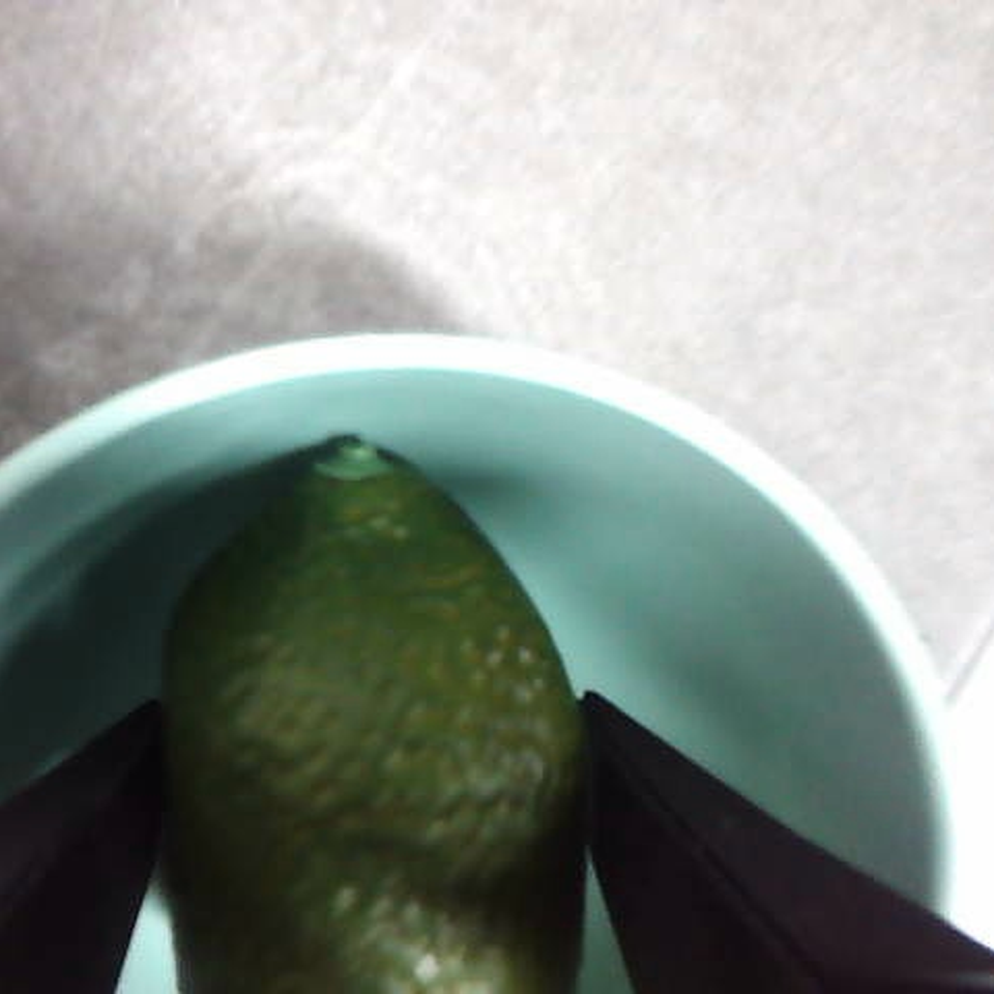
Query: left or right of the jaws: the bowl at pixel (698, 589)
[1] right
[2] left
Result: 1
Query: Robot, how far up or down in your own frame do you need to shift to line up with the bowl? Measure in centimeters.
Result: 1.9 centimeters up
